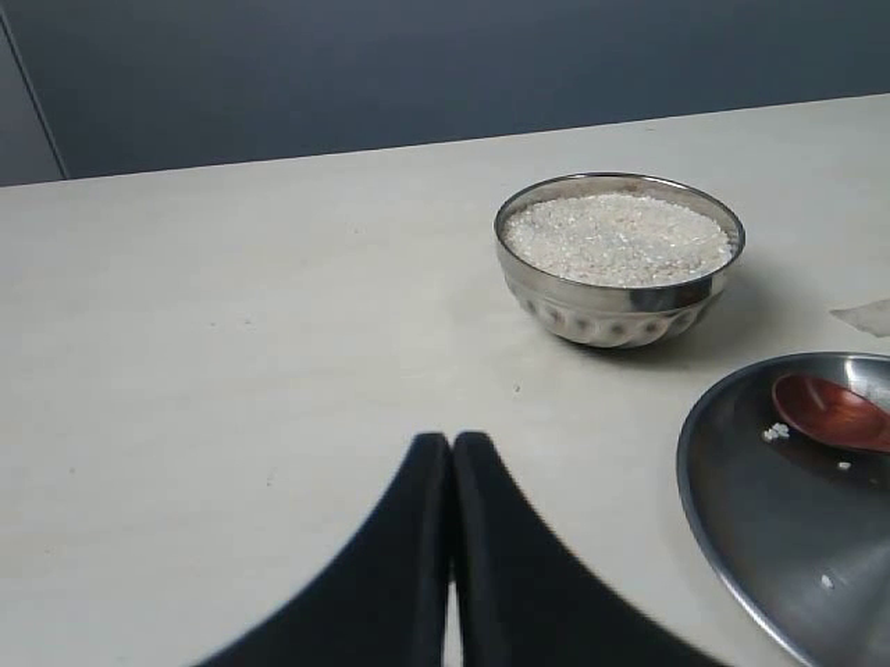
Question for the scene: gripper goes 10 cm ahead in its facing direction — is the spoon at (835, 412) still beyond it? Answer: yes
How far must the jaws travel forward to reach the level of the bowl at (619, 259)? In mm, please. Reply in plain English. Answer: The approach depth from the fingertips to the bowl at (619, 259) is about 256 mm.
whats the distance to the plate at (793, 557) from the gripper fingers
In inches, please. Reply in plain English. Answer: The plate at (793, 557) sits 9.1 in from the gripper's fingertips.
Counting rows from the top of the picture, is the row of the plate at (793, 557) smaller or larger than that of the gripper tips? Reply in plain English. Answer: The row number is larger for the plate at (793, 557).
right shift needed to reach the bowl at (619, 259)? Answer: yes
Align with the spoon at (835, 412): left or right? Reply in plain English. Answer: Relative to my fingers, the spoon at (835, 412) is on my right.
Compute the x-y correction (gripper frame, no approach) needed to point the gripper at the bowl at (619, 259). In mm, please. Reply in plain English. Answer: The in-plane displacement from the gripper axis to the bowl at (619, 259) amounts to 94 mm to the right and 37 mm down.
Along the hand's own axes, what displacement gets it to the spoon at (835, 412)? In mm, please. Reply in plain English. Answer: In the end effector's own frame, reaching the spoon at (835, 412) takes a move of 191 mm to the right, 98 mm down and 199 mm forward.
